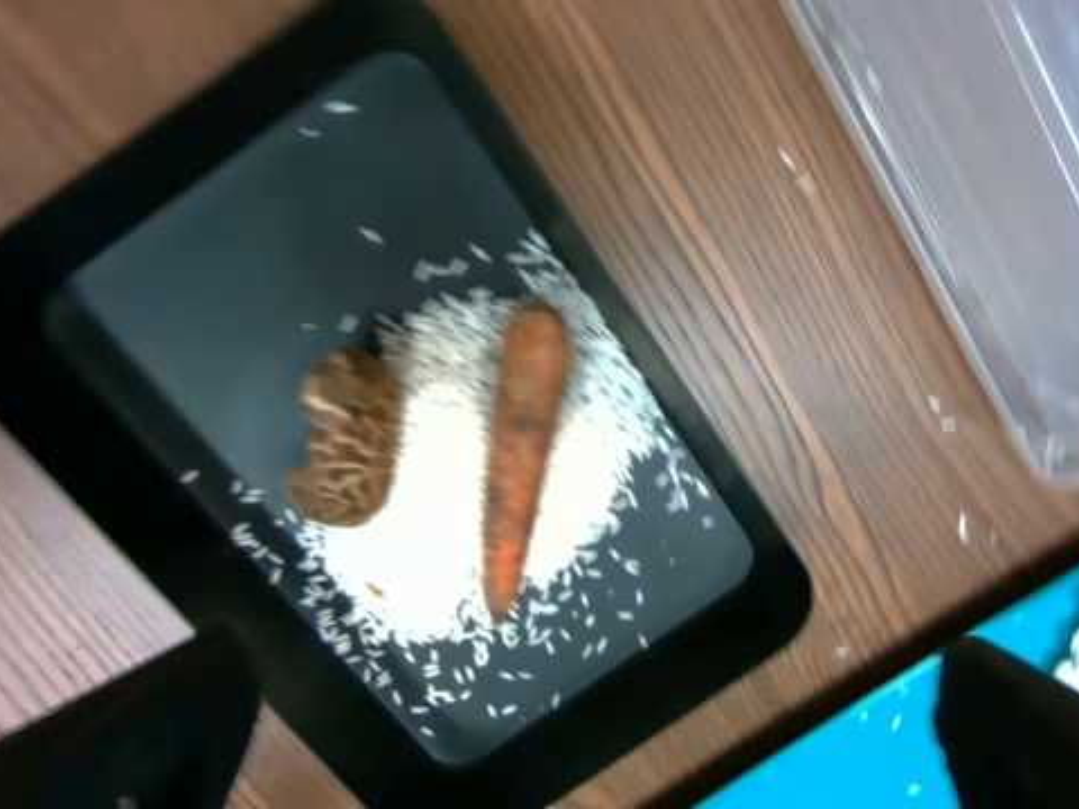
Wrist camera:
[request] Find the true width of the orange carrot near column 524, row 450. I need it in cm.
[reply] 2.1 centimetres
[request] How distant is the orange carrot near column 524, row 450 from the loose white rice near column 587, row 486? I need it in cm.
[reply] 4.0 centimetres
